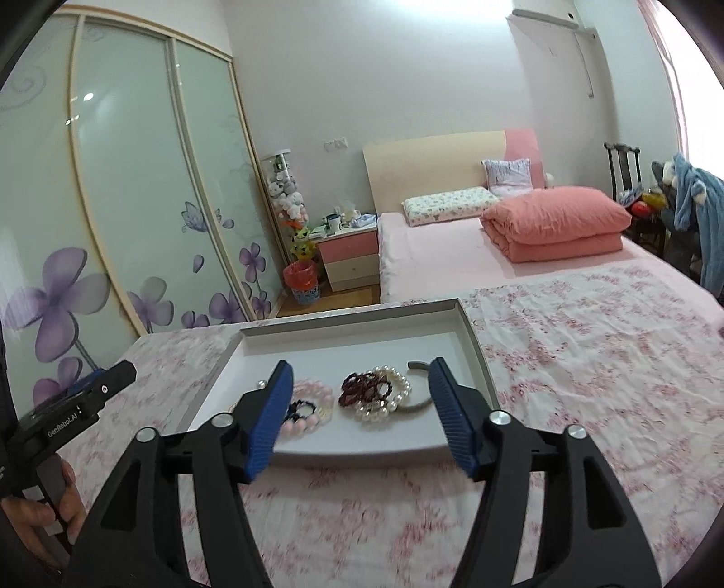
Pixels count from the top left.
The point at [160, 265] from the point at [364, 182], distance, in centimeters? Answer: approx. 162.7cm
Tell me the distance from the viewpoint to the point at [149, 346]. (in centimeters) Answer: approx. 50.3cm
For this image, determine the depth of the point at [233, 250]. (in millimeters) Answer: approx. 1644mm
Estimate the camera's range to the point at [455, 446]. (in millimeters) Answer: approx. 75mm
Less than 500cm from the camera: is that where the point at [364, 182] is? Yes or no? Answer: yes
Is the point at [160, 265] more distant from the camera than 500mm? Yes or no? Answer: yes
